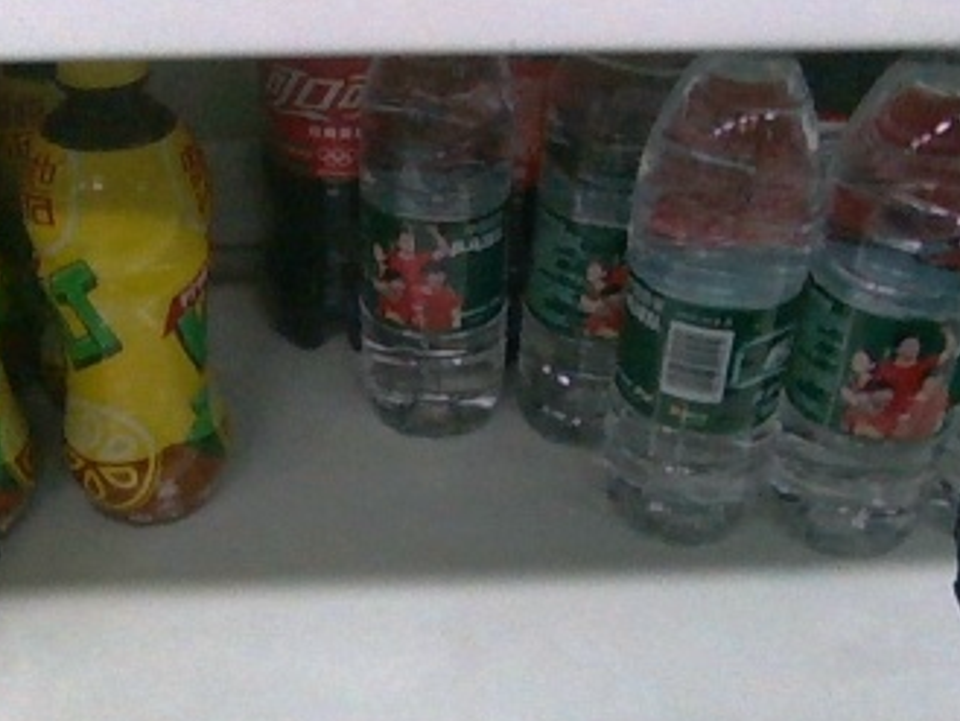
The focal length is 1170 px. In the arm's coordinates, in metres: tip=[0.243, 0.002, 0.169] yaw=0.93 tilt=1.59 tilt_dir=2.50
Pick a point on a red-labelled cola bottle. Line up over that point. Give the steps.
Red-labelled cola bottle: at (316, 199)
Spot straight below the gripper: below the picture
Error right in the picture ≈ -0.029 m
Error up in the picture ≈ 0.402 m
Picture right, in the arm's axes = (cos(yaw), sin(yaw)) = (cos(0.93), sin(0.93)) = (0.598, 0.802)
Picture up, in the arm's axes = (-sin(yaw), cos(yaw)) = (-0.802, 0.598)
Move = error right × picture right + error up × picture up = -0.029 × (0.598, 0.802) + 0.402 × (-0.802, 0.598) = (-0.340, 0.217) m
New position = tip + move = (0.243, 0.002) + (-0.340, 0.217) = (-0.097, 0.219) m
Length of the move = √((-0.340)² + 0.217²) = 0.403 m
Lined up before moving (within 0.02 m)? 0.403 ≥ 0.02, so no
